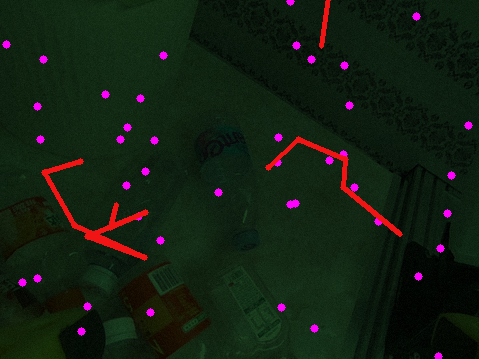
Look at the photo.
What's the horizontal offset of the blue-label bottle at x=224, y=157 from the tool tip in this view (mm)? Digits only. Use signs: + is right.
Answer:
-54
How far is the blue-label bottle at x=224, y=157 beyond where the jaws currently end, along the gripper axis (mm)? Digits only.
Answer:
332
